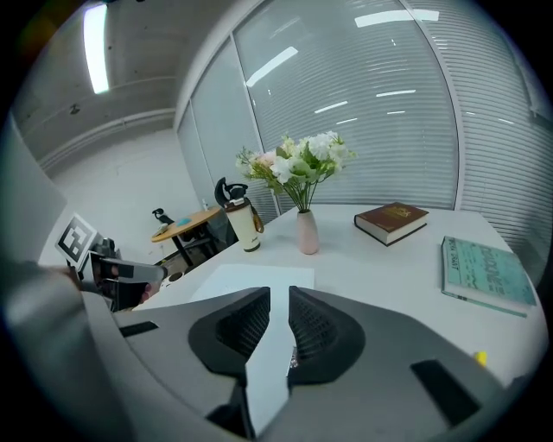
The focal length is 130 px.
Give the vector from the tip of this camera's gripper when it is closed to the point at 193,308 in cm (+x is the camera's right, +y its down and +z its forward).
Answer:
(-4.5, 0.2, -4.2)

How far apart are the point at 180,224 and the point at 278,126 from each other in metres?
1.474

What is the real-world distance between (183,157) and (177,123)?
28.96 inches

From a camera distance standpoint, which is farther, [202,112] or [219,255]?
[202,112]

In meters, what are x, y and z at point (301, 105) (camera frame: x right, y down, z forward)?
(0.138, -0.659, 0.596)

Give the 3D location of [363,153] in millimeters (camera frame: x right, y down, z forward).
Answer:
(421, -334, 533)

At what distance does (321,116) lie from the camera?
566 millimetres

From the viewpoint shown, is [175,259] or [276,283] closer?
[276,283]

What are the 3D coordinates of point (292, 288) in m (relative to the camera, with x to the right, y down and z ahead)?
(0.012, 0.057, 0.102)

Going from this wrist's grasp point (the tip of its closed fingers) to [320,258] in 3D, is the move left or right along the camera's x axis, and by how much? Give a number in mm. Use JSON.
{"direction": "right", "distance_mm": 125}

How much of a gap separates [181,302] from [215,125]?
1.590m

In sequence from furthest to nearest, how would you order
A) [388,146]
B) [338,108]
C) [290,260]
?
[338,108] > [388,146] > [290,260]

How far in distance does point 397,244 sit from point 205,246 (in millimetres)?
1384

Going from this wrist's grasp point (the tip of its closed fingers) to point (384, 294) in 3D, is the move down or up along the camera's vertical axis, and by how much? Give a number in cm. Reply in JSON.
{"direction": "down", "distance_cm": 9.2}

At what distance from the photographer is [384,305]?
175mm

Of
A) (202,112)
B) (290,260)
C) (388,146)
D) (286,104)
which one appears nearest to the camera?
(290,260)

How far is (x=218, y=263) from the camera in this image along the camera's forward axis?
1.465ft

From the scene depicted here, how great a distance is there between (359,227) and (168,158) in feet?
11.011

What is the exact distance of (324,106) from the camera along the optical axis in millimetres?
532

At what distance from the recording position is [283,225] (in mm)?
624

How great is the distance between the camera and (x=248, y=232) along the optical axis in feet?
1.462

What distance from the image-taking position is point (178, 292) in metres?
0.334

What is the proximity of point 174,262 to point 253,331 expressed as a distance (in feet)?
10.010

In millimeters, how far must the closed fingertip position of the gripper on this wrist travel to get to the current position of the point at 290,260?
281

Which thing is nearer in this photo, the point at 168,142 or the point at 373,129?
the point at 373,129

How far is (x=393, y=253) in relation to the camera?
27.7 centimetres

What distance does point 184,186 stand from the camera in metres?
2.401
